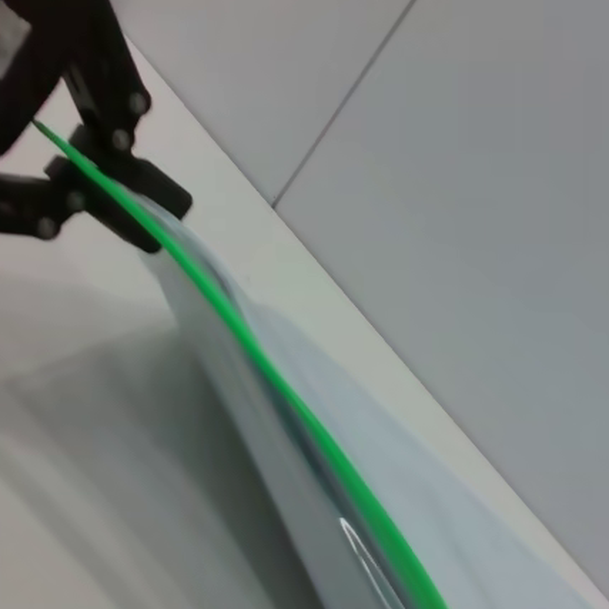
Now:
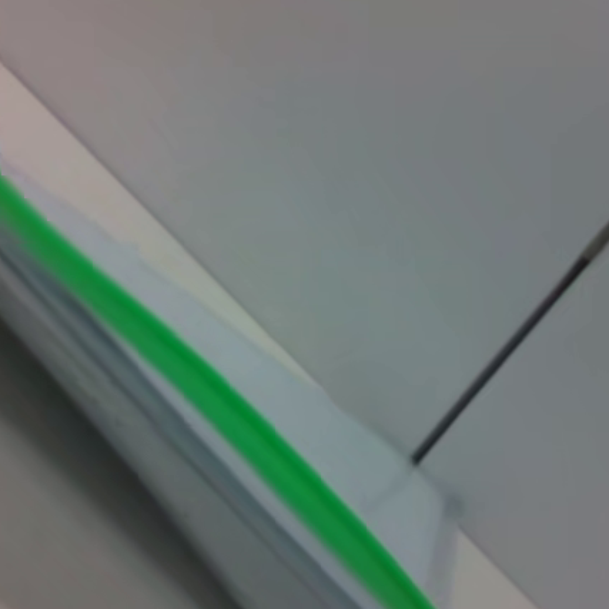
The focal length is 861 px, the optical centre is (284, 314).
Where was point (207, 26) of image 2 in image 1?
[550, 266]
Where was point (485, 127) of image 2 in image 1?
out of view
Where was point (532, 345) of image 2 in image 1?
out of view
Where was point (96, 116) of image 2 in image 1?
[418, 335]
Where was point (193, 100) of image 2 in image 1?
[526, 335]
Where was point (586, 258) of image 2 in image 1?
out of view
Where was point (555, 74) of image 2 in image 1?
out of view
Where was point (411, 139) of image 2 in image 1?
out of view
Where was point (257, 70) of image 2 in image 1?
[604, 316]
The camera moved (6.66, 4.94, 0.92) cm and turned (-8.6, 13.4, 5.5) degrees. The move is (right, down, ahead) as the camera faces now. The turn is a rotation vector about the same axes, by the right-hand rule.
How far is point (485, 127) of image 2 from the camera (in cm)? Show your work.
In image 1: out of view, so can't triangulate
Depth by eye ≈ 38.4 cm
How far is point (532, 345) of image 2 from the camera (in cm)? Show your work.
In image 1: out of view, so can't triangulate
Depth by eye ≈ 37.8 cm
